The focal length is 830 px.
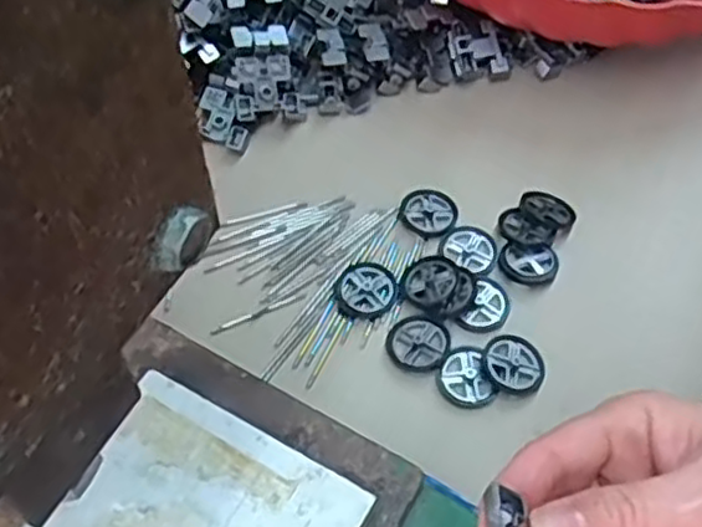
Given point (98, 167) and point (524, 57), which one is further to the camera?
point (524, 57)

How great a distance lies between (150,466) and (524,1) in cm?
27.4

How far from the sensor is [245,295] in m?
0.376

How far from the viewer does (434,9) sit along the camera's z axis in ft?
1.451

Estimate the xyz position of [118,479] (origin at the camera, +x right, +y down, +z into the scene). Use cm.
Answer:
(-7.6, 7.1, 27.6)

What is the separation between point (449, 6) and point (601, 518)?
307 millimetres

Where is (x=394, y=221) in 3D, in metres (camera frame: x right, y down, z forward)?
(0.021, -0.020, 0.399)

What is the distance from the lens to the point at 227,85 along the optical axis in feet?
1.413

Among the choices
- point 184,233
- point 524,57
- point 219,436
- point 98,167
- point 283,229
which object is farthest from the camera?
point 524,57

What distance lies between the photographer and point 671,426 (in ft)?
0.839

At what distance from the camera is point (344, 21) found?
1.450 ft

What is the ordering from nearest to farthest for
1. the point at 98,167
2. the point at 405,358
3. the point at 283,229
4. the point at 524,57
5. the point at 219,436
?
the point at 98,167
the point at 219,436
the point at 405,358
the point at 283,229
the point at 524,57

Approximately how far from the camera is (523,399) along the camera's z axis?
1.135 ft

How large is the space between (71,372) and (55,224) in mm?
29

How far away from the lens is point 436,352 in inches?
14.04

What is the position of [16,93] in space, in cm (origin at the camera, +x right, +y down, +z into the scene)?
(-3.8, -1.9, 9.5)

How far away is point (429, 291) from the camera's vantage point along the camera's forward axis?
36.9 centimetres

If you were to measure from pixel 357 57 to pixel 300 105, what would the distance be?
39mm

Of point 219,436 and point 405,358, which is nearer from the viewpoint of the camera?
point 219,436

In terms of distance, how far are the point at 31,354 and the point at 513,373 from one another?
0.852ft

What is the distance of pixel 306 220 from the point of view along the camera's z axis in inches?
15.70

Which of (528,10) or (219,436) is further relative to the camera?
(528,10)

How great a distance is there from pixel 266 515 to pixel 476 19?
11.45 inches
